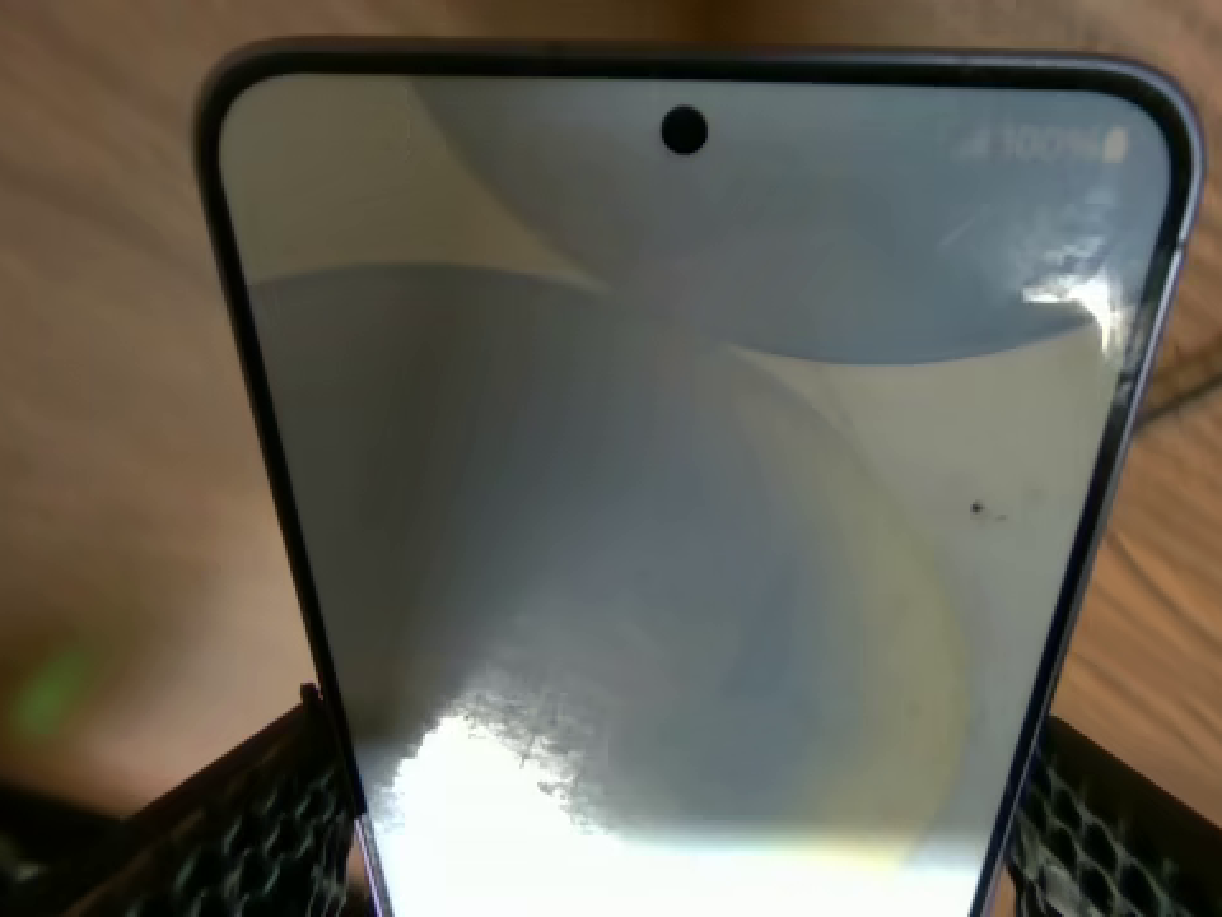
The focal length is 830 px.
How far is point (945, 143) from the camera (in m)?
0.061
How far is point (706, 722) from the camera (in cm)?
8.5
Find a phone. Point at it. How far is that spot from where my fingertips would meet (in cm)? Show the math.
Where the fingertips would meet: at (683, 753), depth ≈ 9.5 cm
Phone: at (698, 314), depth ≈ 6.6 cm
Ahead = object depth − fingertip depth = 6.6 − 9.5 = -2.9 cm
Right of the fingertips ≈ 0.2 cm
Down from the fingertips ≈ -4.5 cm
Distance = √(ahead² + right² + down²) = √((-2.9)² + 0.2² + (-4.5)²) = 5.4 cm
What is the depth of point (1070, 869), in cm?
8.0
